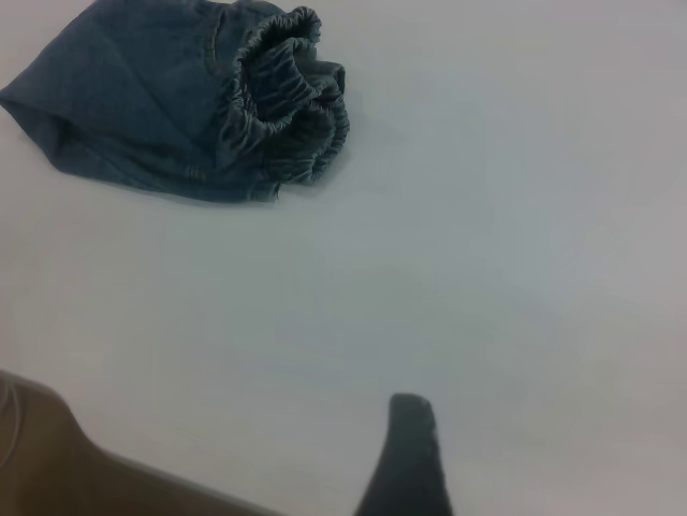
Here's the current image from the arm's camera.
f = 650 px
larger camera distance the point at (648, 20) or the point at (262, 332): the point at (648, 20)
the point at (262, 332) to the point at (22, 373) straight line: 0.161 m
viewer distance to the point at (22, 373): 0.438 m
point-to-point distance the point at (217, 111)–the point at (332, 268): 0.136 m
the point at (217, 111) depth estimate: 0.447 m
